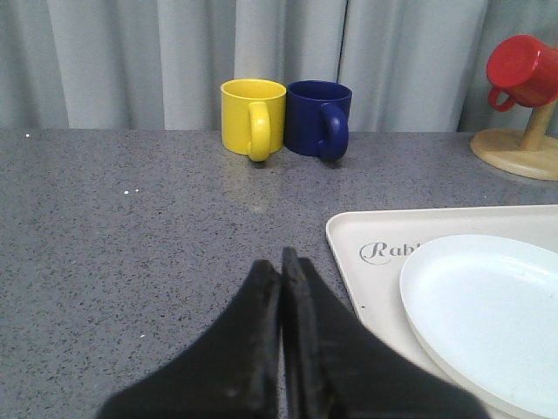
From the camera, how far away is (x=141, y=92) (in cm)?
63.8

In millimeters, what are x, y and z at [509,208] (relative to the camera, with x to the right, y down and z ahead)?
(249, 20, 466)

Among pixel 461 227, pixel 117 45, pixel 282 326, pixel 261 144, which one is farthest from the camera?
pixel 117 45

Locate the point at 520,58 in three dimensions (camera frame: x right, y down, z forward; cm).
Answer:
(28.1, -15.4, 50.4)

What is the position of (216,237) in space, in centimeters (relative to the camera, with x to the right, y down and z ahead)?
(-6.1, 4.6, 41.5)

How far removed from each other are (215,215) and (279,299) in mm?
348

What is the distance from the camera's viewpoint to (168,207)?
0.459 meters

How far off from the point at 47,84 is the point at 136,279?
16.11 inches

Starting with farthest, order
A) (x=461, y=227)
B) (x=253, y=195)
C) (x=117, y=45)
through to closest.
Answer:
(x=117, y=45)
(x=253, y=195)
(x=461, y=227)

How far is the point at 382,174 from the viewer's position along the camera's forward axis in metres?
0.551

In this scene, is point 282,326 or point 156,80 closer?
point 282,326

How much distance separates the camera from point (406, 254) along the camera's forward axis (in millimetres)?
406

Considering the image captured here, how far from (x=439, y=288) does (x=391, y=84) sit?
383mm

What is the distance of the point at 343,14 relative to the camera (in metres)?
0.587

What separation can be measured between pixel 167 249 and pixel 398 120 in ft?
1.446

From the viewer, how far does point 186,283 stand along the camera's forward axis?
0.360m

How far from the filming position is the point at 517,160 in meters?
0.577

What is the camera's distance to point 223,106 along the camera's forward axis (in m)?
0.570

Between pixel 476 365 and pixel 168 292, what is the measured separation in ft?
0.775

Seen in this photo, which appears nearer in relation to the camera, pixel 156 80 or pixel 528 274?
pixel 528 274

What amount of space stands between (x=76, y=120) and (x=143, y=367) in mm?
449

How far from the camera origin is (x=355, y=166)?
564 millimetres
